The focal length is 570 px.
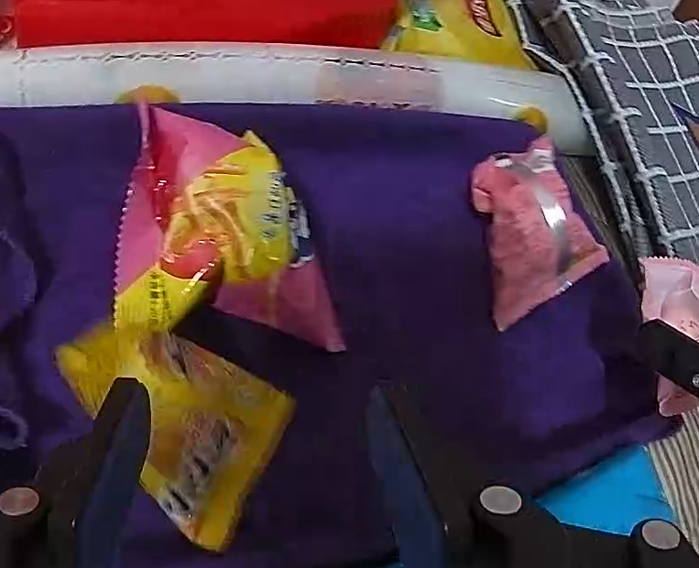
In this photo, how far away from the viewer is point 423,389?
25.8 cm

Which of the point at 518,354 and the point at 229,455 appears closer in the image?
the point at 229,455

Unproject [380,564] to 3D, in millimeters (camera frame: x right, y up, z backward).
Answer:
(13, -92, -170)

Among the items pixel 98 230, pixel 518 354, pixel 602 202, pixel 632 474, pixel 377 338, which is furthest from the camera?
pixel 602 202

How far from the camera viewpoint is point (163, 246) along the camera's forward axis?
0.200 meters

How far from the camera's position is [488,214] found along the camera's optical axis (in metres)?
0.301

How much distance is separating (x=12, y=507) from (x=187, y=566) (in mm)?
108

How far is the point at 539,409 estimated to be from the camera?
0.274m

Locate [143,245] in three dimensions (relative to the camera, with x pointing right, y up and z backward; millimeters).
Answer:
(-77, 14, -201)

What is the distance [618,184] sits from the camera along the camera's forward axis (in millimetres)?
362

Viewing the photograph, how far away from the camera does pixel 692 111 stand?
441 millimetres

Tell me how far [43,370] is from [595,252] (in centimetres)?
28.4

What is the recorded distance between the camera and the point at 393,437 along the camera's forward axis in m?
0.097

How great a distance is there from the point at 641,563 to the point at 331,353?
7.48 inches

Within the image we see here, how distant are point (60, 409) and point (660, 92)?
1.667 ft

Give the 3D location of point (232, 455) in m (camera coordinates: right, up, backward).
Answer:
(-0.038, -0.058, -0.181)

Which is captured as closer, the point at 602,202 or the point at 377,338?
the point at 377,338

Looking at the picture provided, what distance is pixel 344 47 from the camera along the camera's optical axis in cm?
32.7

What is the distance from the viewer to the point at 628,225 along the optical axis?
0.357 meters

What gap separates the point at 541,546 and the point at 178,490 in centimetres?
13.6

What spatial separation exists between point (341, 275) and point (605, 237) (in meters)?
0.225

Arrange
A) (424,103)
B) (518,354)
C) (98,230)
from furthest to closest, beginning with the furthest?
(424,103)
(518,354)
(98,230)

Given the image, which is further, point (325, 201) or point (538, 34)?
point (538, 34)
